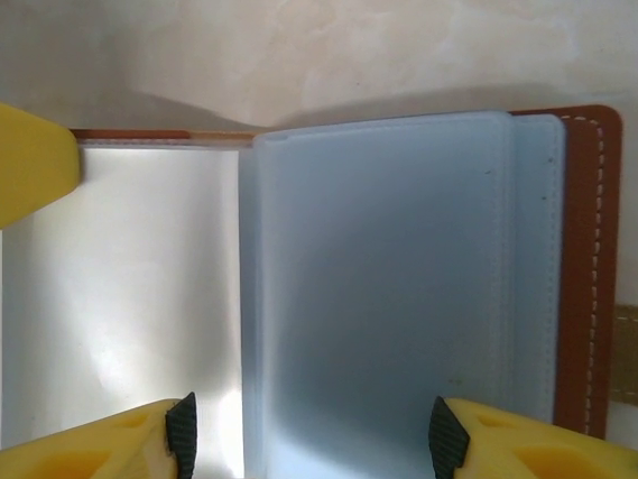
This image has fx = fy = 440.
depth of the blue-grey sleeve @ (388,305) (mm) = 94
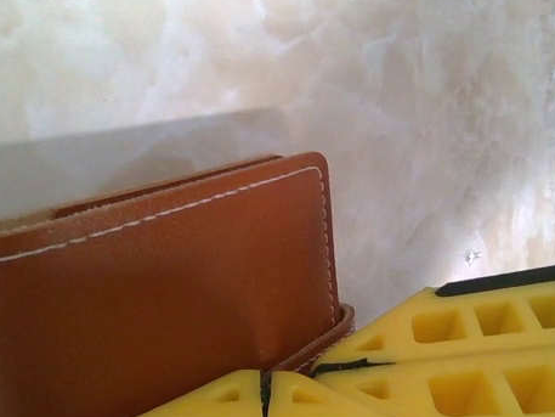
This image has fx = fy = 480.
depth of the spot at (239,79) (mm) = 110
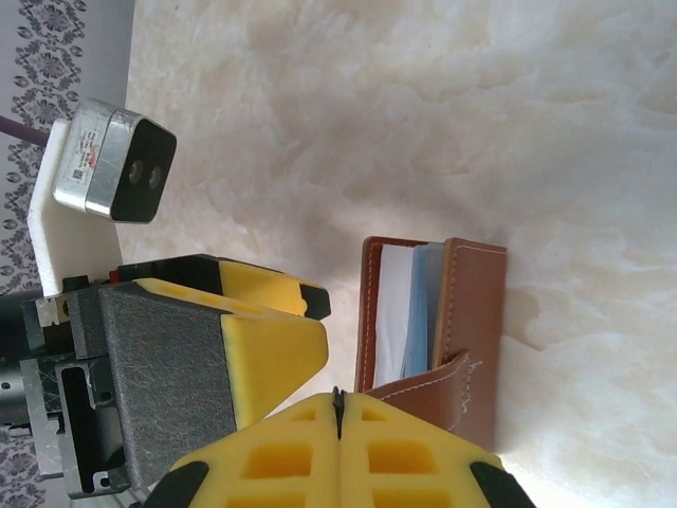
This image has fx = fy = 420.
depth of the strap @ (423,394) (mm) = 136
